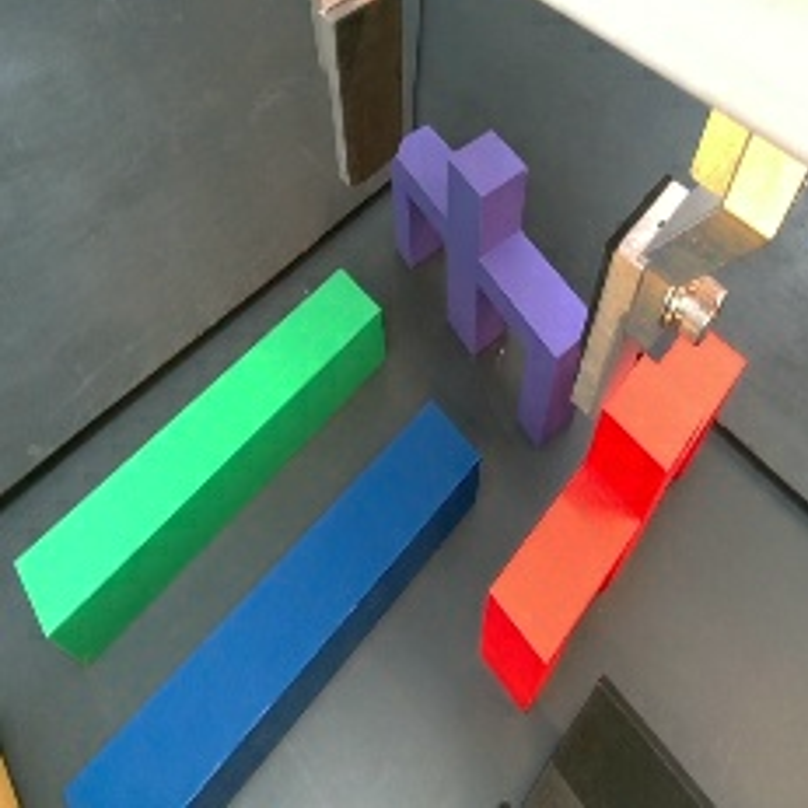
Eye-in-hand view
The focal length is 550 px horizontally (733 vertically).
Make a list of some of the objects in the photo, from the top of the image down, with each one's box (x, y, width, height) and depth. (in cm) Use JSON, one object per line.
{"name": "purple block", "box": [392, 126, 196, 318], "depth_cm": 28.5}
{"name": "green rectangular block", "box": [17, 273, 368, 388], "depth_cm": 25.6}
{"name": "red block", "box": [483, 336, 262, 374], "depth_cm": 21.3}
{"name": "blue rectangular block", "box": [66, 406, 413, 402], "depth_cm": 22.6}

